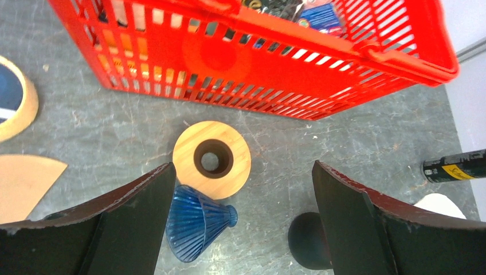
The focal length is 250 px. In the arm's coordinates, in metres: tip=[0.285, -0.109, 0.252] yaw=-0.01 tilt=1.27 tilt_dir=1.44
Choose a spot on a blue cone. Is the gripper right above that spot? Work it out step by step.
Blue cone: pixel (199, 219)
Spot straight below the gripper: (189, 201)
Gap right in the picture ≈ 0.012 m
Gap up in the picture ≈ -0.020 m
Picture right, in the arm's axes = (cos(yaw), sin(yaw)) = (cos(-0.01), sin(-0.01)) = (1.000, -0.010)
Picture up, in the arm's axes = (-sin(yaw), cos(yaw)) = (0.010, 1.000)
Move = gap right × picture right + gap up × picture up = 0.012 × (1.000, -0.010) + (-0.020) × (0.010, 1.000) = (0.012, -0.020) m
Goal = tip + move = (0.285, -0.109) + (0.012, -0.020) = (0.297, -0.129) m
Distance to move = √(0.012² + (-0.020)²) = 0.023 m
Lined up (within 0.02 m)? 0.023 ≥ 0.02, so no
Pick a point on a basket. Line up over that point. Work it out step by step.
Basket: pixel (206, 51)
Spot straight below the gripper: (189, 201)
Gap right in the picture ≈ -0.013 m, ignoring height (the point only appears right of the landing spot because of the viewpoint)
Gap up in the picture ≈ 0.141 m
Picture right, in the arm's axes = (cos(yaw), sin(yaw)) = (cos(-0.01), sin(-0.01)) = (1.000, -0.010)
Picture up, in the arm's axes = (-sin(yaw), cos(yaw)) = (0.010, 1.000)
Move = gap right × picture right + gap up × picture up = -0.013 × (1.000, -0.010) + 0.141 × (0.010, 1.000) = (-0.012, 0.141) m
Goal = tip + move = (0.285, -0.109) + (-0.012, 0.141) = (0.273, 0.032) m
Distance to move = √((-0.012)² + 0.141²) = 0.142 m
Lined up before the move (within 0.02 m)? 0.142 ≥ 0.02, so no
